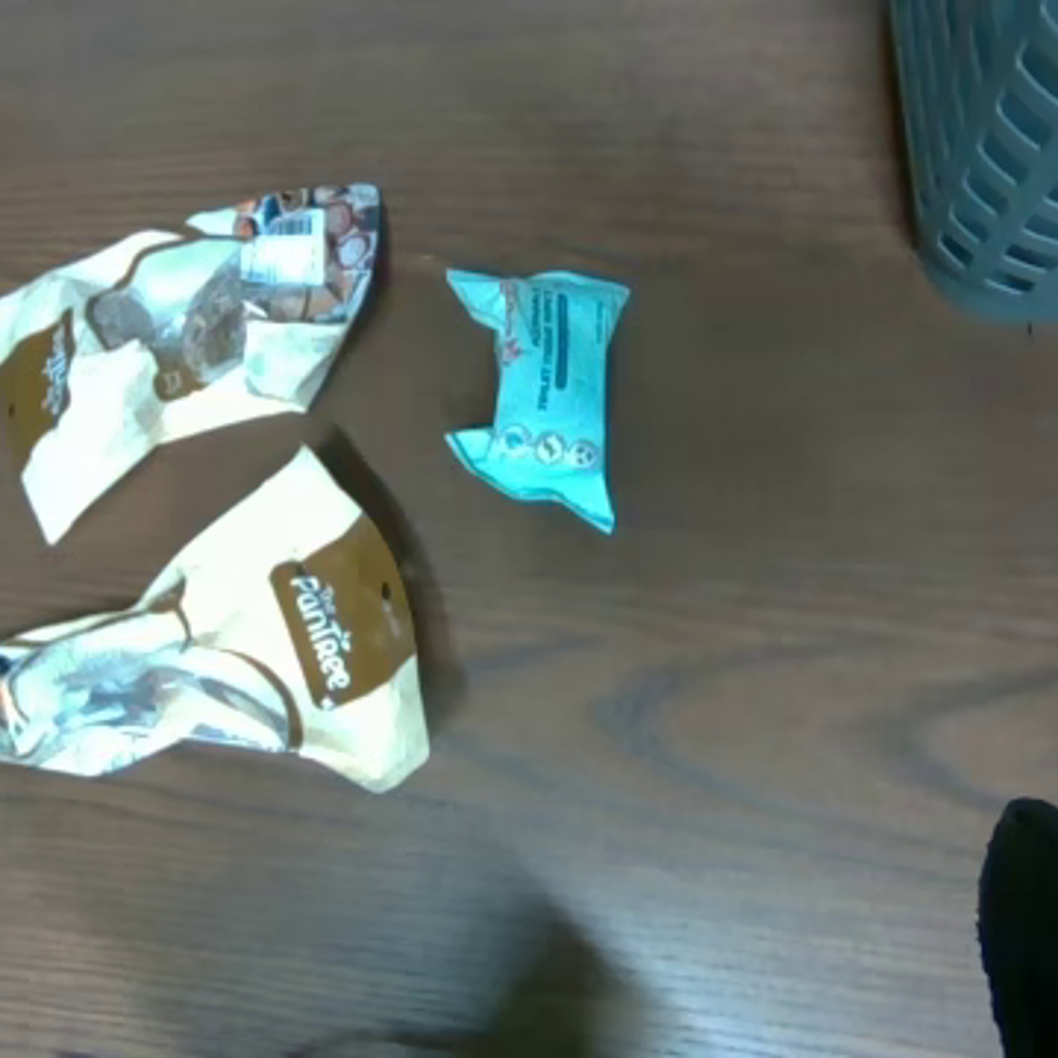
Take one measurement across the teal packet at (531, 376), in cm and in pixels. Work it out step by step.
Physical size ≈ 10.5 cm
Opposite edges: (524, 502), (538, 276)
Apparent size = sqrt((538 - 524)^2 + (502 - 276)^2) = 226 px
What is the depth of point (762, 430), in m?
0.433
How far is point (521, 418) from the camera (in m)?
0.407
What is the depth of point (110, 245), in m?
0.526
